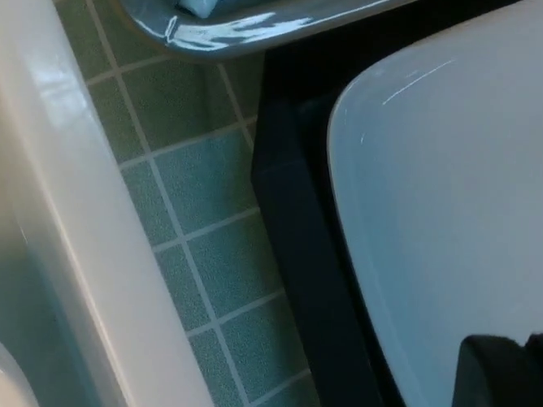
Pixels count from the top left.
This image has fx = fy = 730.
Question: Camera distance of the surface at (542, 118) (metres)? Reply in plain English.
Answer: The range from the camera to the surface at (542, 118) is 0.371 m.

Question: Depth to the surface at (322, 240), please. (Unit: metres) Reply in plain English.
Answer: The depth of the surface at (322, 240) is 0.314 m.

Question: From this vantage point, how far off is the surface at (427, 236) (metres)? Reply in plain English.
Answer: The distance between the lens and the surface at (427, 236) is 0.355 m.

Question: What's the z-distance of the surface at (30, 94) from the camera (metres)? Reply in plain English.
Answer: As far as I can tell, the surface at (30, 94) is 0.164 m from the camera.

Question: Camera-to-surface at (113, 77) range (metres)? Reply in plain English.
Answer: The distance from the camera to the surface at (113, 77) comes out to 0.313 m.

